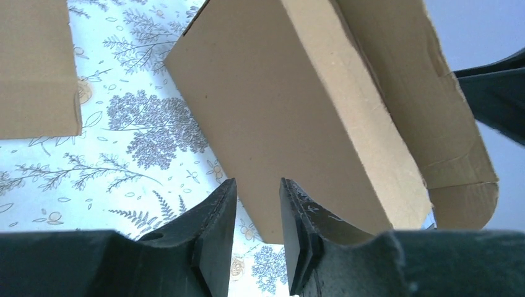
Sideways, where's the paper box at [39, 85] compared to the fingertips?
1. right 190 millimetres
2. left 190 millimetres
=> 2.
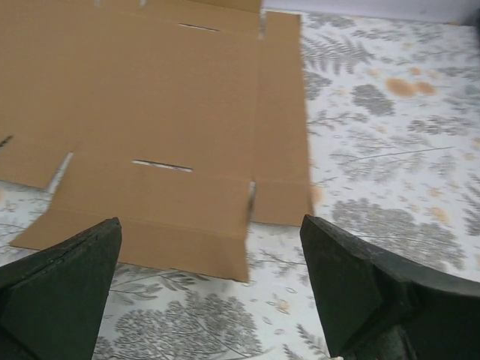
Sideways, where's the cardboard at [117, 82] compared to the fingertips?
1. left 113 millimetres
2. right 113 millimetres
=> 1.
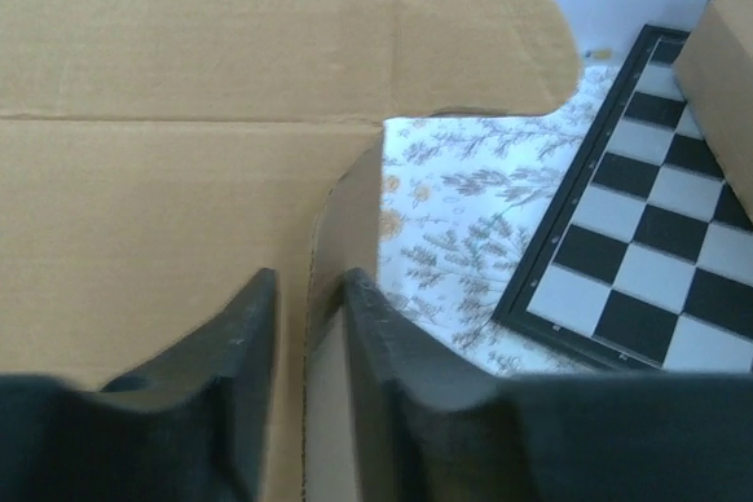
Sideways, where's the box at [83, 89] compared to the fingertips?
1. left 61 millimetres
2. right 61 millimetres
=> 1.
